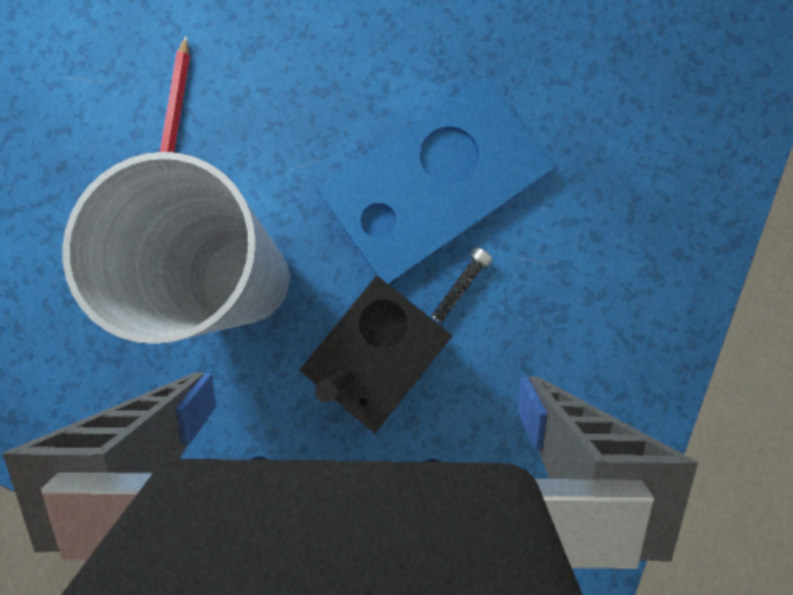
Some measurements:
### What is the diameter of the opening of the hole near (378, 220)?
around 0.024 metres

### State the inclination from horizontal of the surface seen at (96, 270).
around 83 deg

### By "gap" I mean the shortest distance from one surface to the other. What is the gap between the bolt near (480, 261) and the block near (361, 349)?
around 0.005 metres

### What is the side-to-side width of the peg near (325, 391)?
around 0.009 metres

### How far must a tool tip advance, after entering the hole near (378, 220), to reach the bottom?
around 0.008 metres

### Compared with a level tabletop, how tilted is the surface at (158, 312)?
around 83 deg

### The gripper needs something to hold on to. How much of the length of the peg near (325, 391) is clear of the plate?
around 0.063 metres

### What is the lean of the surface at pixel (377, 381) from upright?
around 90 deg

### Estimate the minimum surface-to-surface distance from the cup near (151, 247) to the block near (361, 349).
around 0.040 metres

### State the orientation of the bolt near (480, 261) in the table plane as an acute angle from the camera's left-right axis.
around 53 deg

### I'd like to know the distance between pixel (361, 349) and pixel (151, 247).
around 0.133 metres

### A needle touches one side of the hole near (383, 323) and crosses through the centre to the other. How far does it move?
around 0.026 metres

